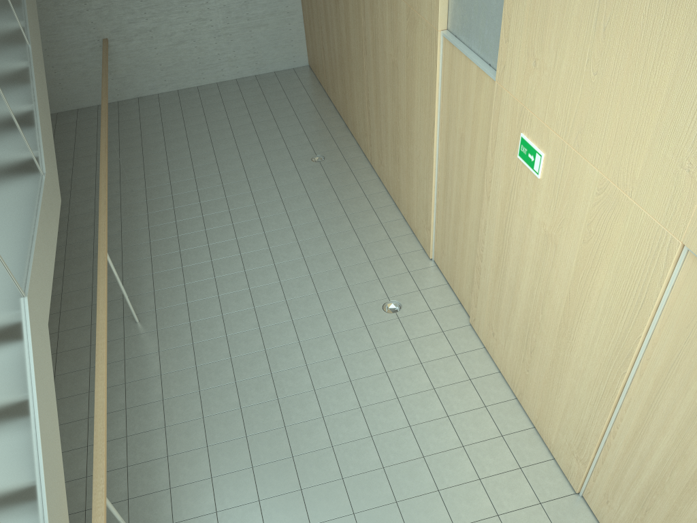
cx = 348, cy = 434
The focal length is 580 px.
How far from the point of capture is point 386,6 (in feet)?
17.7

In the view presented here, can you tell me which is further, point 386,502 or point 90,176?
point 90,176

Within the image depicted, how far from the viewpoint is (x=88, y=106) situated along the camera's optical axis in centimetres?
929

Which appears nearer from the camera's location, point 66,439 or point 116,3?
point 66,439

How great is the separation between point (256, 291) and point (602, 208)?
3682 millimetres

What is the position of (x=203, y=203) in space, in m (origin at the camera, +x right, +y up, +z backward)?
(-1.77, 2.83, -7.09)

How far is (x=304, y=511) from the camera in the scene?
4.22 meters

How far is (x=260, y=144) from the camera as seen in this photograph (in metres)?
7.99

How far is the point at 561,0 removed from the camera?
9.60 feet

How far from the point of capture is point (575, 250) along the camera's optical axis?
132 inches

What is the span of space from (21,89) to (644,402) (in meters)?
4.86

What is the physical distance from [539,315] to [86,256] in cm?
515

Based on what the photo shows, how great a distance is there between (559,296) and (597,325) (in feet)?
1.40

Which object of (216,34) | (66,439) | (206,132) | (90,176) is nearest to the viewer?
(66,439)

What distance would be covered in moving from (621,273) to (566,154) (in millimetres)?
771

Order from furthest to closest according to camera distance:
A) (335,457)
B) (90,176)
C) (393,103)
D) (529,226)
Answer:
(90,176) → (393,103) → (335,457) → (529,226)

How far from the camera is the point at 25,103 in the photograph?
171 inches

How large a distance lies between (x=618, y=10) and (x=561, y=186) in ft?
2.93

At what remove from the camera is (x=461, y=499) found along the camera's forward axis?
13.7 feet

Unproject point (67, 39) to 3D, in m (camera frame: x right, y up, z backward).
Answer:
(-4.17, 5.86, -8.59)

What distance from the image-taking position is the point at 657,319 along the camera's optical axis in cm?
286

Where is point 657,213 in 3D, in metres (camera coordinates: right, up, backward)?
(1.41, 1.01, -2.64)

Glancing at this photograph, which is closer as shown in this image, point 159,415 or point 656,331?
point 656,331
